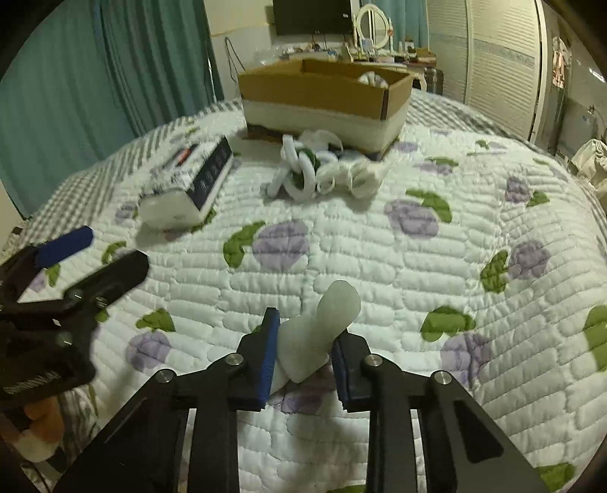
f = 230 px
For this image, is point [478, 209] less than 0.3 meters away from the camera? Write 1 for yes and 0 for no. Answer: 1
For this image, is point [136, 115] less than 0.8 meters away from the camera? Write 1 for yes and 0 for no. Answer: 0
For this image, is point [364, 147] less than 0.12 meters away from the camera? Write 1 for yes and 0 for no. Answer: 0
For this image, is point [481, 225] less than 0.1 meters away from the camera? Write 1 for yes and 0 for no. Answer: 0
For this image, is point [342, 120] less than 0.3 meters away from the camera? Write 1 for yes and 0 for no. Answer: 1
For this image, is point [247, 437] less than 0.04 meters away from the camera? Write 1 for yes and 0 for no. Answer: 0
